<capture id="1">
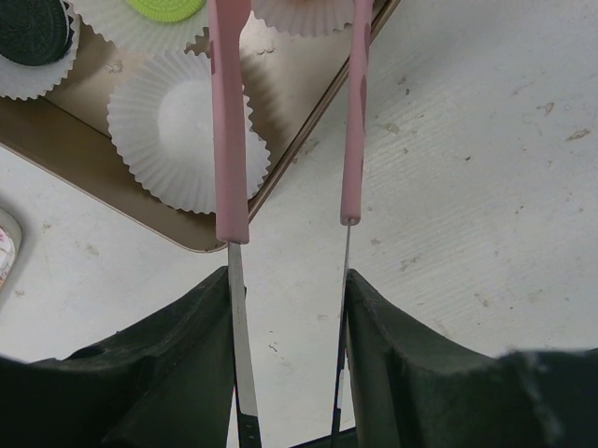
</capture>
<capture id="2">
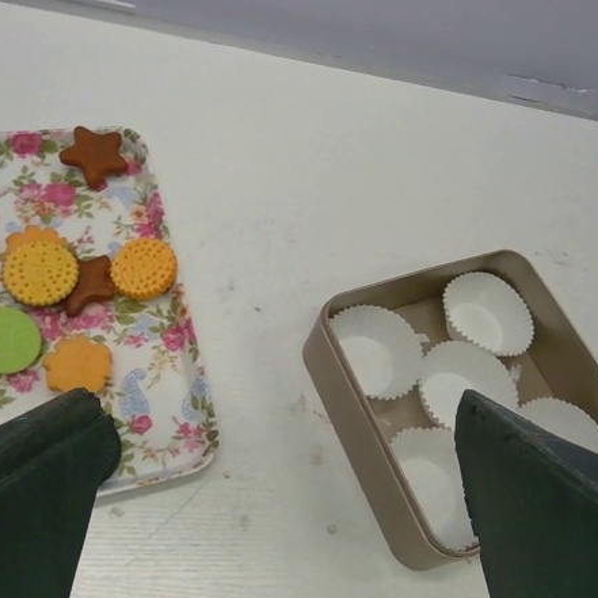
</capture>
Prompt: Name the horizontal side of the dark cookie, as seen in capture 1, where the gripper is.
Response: Right

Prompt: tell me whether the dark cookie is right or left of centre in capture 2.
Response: Left

